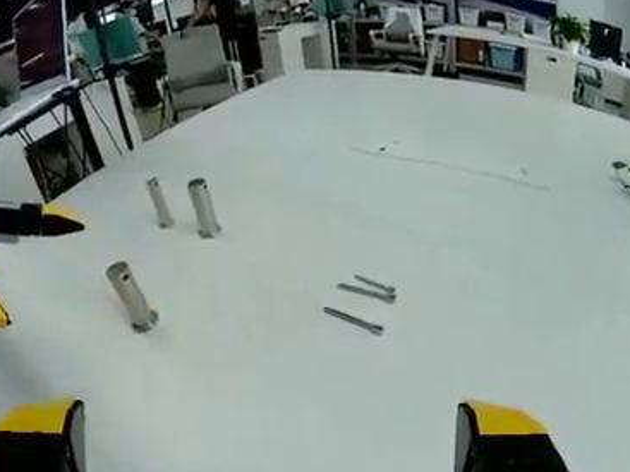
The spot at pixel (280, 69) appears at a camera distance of 340.6 centimetres.
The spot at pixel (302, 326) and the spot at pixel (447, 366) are 11.8 centimetres apart.
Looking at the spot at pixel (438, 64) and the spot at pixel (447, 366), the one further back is the spot at pixel (438, 64).
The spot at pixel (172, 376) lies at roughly 24.7 centimetres from the camera.
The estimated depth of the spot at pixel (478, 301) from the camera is 29.1 centimetres.
